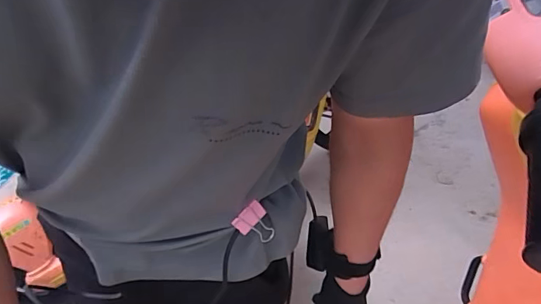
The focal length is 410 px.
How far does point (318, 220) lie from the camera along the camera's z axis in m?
0.574

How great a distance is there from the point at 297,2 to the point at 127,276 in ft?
1.102

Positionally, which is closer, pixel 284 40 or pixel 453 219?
pixel 284 40

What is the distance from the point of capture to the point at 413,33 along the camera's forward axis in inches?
10.16

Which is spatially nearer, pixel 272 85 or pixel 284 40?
pixel 284 40

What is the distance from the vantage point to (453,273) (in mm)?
1345

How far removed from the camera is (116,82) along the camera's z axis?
22.6cm

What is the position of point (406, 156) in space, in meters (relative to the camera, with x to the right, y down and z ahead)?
(0.135, 0.005, 0.410)

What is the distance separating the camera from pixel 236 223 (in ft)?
1.295

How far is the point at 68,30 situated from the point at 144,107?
2.14 inches

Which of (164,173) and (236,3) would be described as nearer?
(236,3)

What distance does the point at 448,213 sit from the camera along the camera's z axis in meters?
1.518

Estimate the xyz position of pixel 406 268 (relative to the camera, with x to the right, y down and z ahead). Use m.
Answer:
(0.456, 0.389, 1.376)

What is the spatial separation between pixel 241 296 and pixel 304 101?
0.287m

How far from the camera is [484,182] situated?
62.21 inches

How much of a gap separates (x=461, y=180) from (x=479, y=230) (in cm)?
23.4

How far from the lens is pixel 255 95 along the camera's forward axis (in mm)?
254

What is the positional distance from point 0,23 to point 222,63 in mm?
108

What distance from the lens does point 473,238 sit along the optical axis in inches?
56.35

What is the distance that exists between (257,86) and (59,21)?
0.109m

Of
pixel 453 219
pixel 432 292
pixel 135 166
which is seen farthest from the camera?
pixel 453 219

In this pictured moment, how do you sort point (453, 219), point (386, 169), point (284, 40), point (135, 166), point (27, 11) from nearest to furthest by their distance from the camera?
point (27, 11)
point (284, 40)
point (135, 166)
point (386, 169)
point (453, 219)

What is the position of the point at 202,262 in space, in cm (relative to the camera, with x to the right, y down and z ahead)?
(-6.9, 11.2, 41.6)
